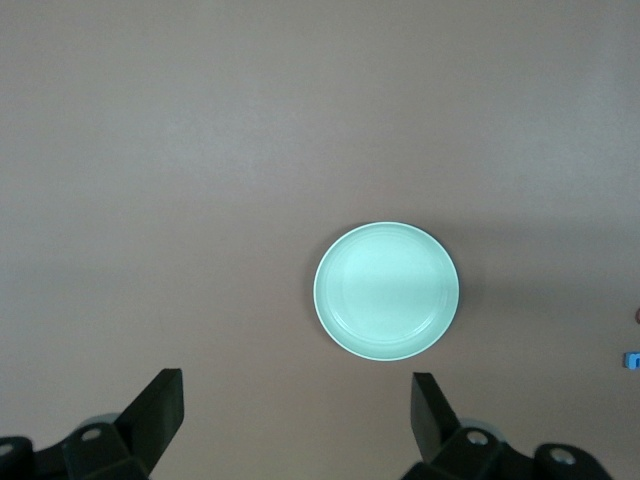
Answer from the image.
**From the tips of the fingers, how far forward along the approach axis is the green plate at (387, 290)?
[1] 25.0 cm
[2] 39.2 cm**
2

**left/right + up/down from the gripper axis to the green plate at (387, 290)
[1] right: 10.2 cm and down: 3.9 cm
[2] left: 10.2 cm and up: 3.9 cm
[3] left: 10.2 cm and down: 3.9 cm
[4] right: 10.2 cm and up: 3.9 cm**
1

